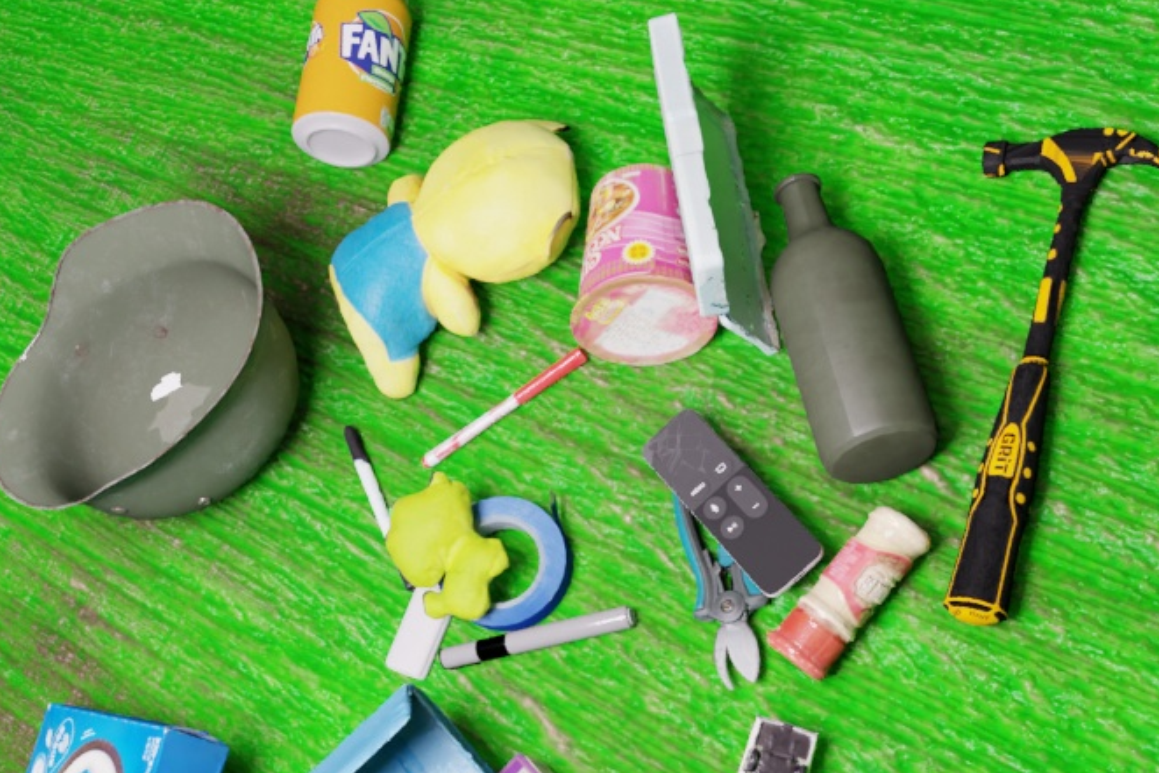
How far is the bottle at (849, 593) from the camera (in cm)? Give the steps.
Endpoints: (909, 517), (791, 662)
Real size ≈ 11.1 cm
Size in the image = √((909 − 791)² + (662 − 517)²) = 187 px
Focal length ≈ 1610 px
Depth = focal length × real size ÷ size in the image = 1610 × 11.1 ÷ 187 = 95.6 cm
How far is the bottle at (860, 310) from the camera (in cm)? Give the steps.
Endpoints: (789, 177), (891, 479)
Real size ≈ 19.9 cm
Size in the image = √((891 − 789)² + (479 − 177)²) = 319 px
Depth = focal length × real size ÷ size in the image = 1610 × 19.9 ÷ 319 = 100.4 cm
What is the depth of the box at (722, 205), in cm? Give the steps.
Endpoints: (673, 14), (737, 334)
Real size ≈ 21.2 cm
Size in the image = √((737 − 673)² + (334 − 14)²) = 326 px
Depth = focal length × real size ÷ size in the image = 1610 × 21.2 ÷ 326 = 104.7 cm
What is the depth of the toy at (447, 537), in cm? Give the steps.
Endpoints: (405, 496), (483, 616)
Real size ≈ 9.6 cm
Size in the image = √((483 − 405)² + (616 − 496)²) = 143 px
Depth = focal length × real size ÷ size in the image = 1610 × 9.6 ÷ 143 = 108.1 cm
